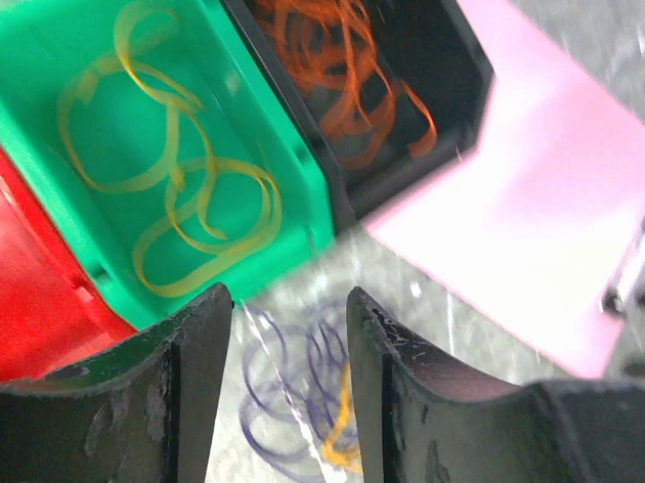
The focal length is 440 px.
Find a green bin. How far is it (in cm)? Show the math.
Position in the image: (15, 52)
Endpoints: (39, 198), (252, 60)
Apparent span = sqrt((252 - 39)**2 + (198 - 60)**2) = 254 px
Real span ~ 11.8 cm
Depth = focal length * real span / apparent span = 440 * 11.8 / 254 = 20.4 cm
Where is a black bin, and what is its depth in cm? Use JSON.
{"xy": [432, 57], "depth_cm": 27.4}
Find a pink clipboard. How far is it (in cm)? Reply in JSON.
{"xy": [516, 226], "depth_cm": 34.7}
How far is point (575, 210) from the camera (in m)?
0.361
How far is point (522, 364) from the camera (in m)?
0.349
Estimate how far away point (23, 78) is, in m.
0.229
